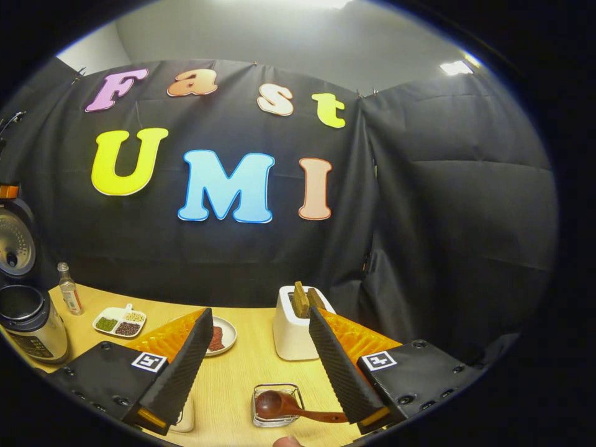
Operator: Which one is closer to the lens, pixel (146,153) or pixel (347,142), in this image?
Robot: pixel (146,153)
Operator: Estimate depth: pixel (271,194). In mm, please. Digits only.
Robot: 829
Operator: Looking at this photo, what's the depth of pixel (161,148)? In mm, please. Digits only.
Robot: 610
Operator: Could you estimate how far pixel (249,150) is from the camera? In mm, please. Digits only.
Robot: 786
